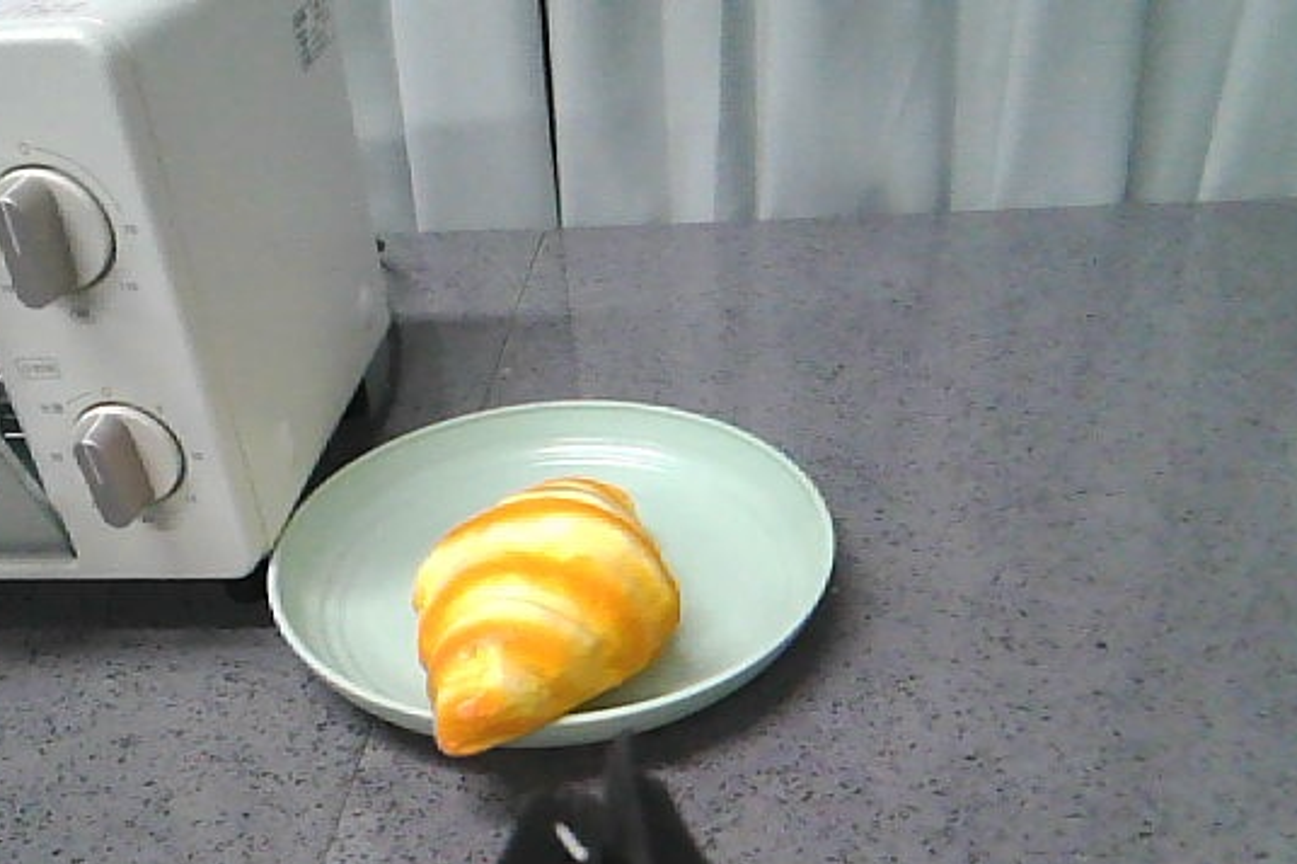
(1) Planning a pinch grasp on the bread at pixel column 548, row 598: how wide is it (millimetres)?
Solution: Looks like 79 millimetres.
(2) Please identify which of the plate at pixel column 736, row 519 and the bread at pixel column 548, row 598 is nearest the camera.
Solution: It's the bread.
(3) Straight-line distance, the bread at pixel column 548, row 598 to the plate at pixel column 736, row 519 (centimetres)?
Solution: Approximately 13.3 centimetres.
